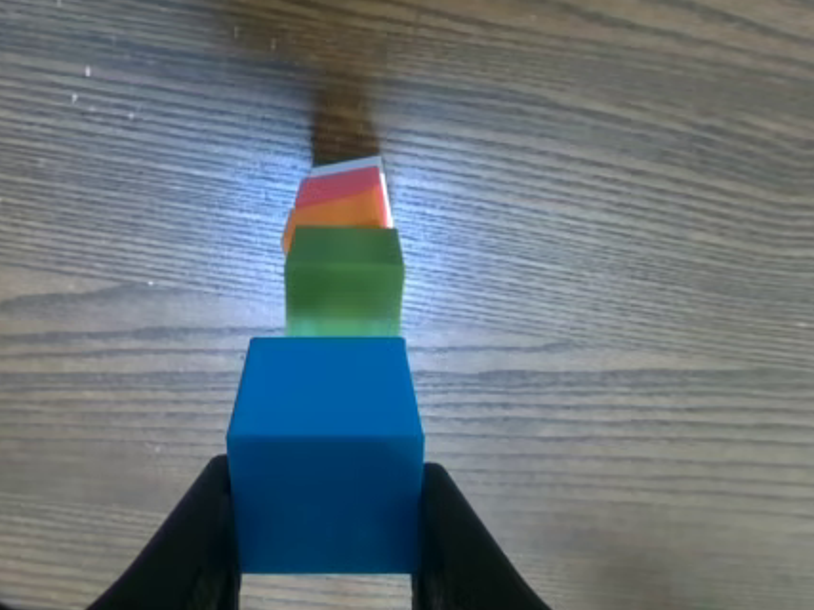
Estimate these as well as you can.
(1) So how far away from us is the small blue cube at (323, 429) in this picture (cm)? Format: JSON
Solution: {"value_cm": 8.1}
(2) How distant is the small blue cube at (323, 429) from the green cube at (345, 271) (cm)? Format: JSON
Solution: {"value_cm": 4.7}
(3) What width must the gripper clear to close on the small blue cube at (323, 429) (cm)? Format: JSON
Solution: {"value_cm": 2.5}
